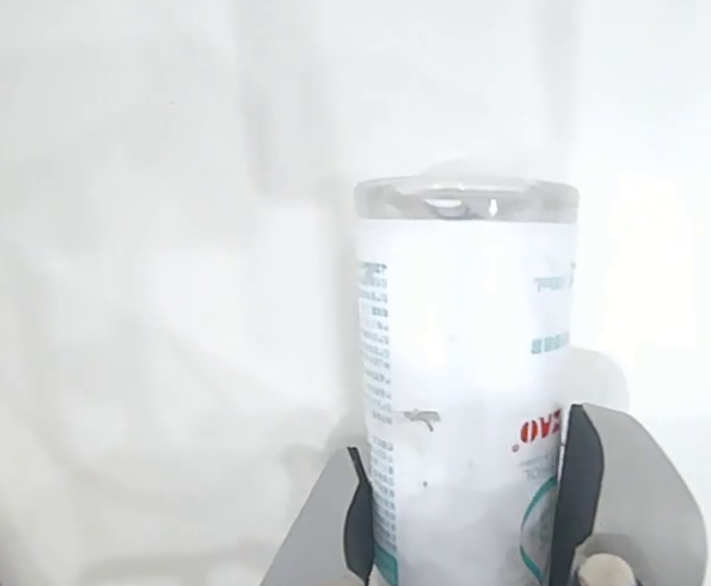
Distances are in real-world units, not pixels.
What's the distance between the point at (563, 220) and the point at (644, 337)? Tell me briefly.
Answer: About 4.6 centimetres.
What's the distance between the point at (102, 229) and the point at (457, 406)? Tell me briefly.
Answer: About 10.4 centimetres.
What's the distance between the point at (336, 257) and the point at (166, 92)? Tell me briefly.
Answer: About 4.9 centimetres.
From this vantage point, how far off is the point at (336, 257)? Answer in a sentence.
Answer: It's roughly 13.7 centimetres from the lens.
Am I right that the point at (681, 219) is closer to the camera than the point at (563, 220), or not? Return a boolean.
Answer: false
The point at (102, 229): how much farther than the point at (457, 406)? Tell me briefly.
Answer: Roughly 6.7 centimetres.
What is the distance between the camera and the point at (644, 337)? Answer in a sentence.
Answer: It's roughly 11.7 centimetres from the lens.
